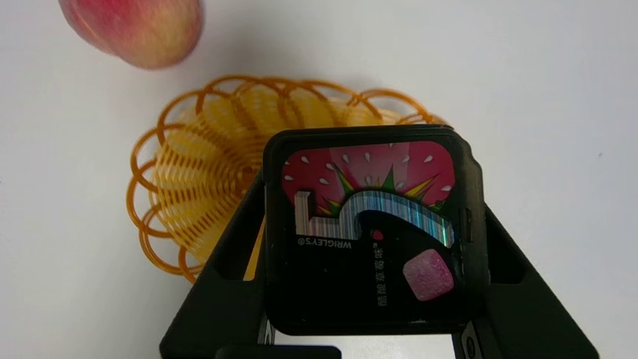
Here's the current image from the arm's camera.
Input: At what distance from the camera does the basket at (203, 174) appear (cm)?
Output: Its depth is about 22.1 cm.
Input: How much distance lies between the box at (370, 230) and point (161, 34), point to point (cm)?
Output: Straight line: 18.4 cm.
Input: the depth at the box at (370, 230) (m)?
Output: Roughly 0.086 m from the viewpoint.
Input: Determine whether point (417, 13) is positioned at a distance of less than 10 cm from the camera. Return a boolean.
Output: false
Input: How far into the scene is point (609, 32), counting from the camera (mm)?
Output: 261 mm, roughly.
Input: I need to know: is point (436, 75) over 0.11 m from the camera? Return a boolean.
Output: true
